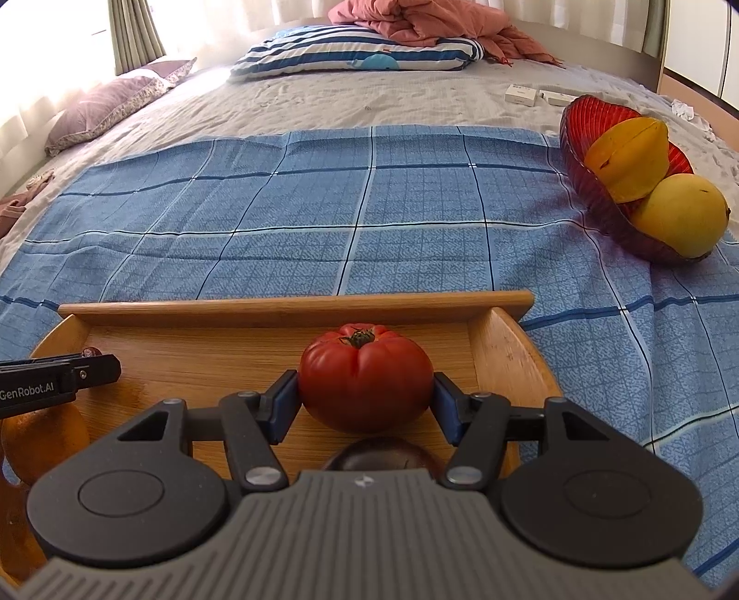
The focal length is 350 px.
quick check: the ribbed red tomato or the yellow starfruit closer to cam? The ribbed red tomato
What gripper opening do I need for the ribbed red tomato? About 5.1 centimetres
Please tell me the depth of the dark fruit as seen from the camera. About 12.0 centimetres
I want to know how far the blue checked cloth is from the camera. About 30.7 centimetres
